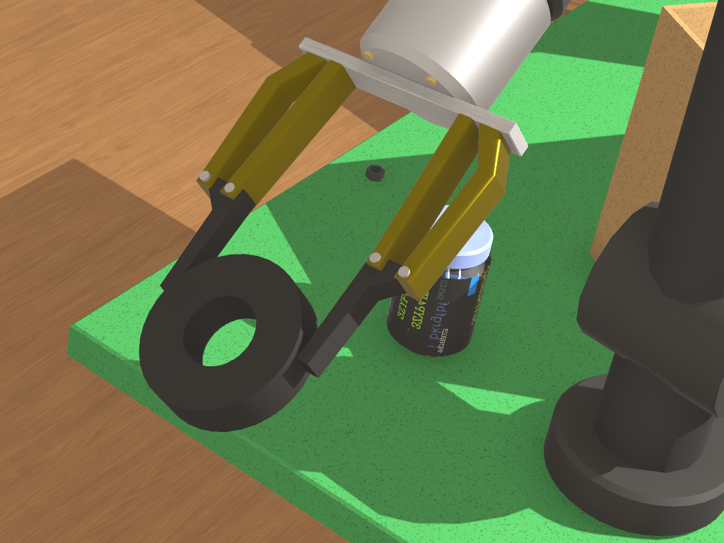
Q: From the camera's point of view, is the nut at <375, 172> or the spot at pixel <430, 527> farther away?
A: The nut at <375, 172>
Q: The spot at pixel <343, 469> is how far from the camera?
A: 128 centimeters
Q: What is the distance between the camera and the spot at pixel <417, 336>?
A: 137 centimeters
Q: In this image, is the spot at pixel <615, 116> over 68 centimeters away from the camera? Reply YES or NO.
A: YES
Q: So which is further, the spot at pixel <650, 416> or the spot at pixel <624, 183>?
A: The spot at pixel <624, 183>
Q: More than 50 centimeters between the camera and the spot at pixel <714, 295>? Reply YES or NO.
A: YES
